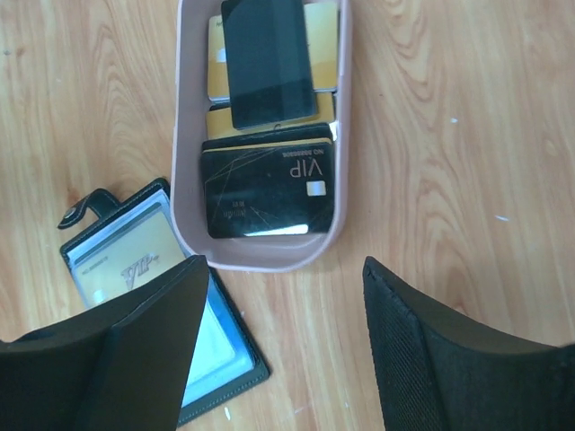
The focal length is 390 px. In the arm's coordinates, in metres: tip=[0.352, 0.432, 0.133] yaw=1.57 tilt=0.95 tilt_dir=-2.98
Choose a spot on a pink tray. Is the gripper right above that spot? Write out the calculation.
Pink tray: at (282, 253)
Spot straight below the gripper: (311, 256)
Error right in the image ≈ -0.020 m
Error up in the image ≈ 0.001 m
Image right, in the arm's axes = (cos(yaw), sin(yaw)) = (cos(1.57), sin(1.57)) = (0.001, 1.000)
Image up, in the arm's axes = (-sin(yaw), cos(yaw)) = (-1.000, 0.001)
Move = error right × image right + error up × image up = -0.020 × (0.001, 1.000) + 0.001 × (-1.000, 0.001) = (-0.001, -0.020) m
New position = tip + move = (0.352, 0.432) + (-0.001, -0.020) = (0.351, 0.412) m
Length of the move = √((-0.001)² + (-0.020)²) = 0.02002 m
Lined up (within 0.02 m)? 0.02002 ≥ 0.02, so no
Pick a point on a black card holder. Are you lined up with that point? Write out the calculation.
Black card holder: at (100, 201)
Spot straight below the gripper: (311, 256)
Error right in the image ≈ -0.165 m
Error up in the image ≈ 0.036 m
Image right, in the arm's axes = (cos(yaw), sin(yaw)) = (cos(1.57), sin(1.57)) = (0.001, 1.000)
Image up, in the arm's axes = (-sin(yaw), cos(yaw)) = (-1.000, 0.001)
Move = error right × image right + error up × image up = -0.165 × (0.001, 1.000) + 0.036 × (-1.000, 0.001) = (-0.036, -0.165) m
New position = tip + move = (0.352, 0.432) + (-0.036, -0.165) = (0.316, 0.267) m
Length of the move = √((-0.036)² + (-0.165)²) = 0.169 m
Lined up (within 0.02 m)? 0.169 ≥ 0.02, so no
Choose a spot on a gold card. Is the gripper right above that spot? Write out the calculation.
Gold card: at (322, 26)
Spot straight below the gripper: (311, 256)
Error right in the image ≈ 0.004 m
Error up in the image ≈ 0.139 m
Image right, in the arm's axes = (cos(yaw), sin(yaw)) = (cos(1.57), sin(1.57)) = (0.001, 1.000)
Image up, in the arm's axes = (-sin(yaw), cos(yaw)) = (-1.000, 0.001)
Move = error right × image right + error up × image up = 0.004 × (0.001, 1.000) + 0.139 × (-1.000, 0.001) = (-0.139, 0.004) m
New position = tip + move = (0.352, 0.432) + (-0.139, 0.004) = (0.213, 0.436) m
Length of the move = √((-0.139)² + 0.004²) = 0.139 m
Lined up (within 0.02 m)? 0.139 ≥ 0.02, so no
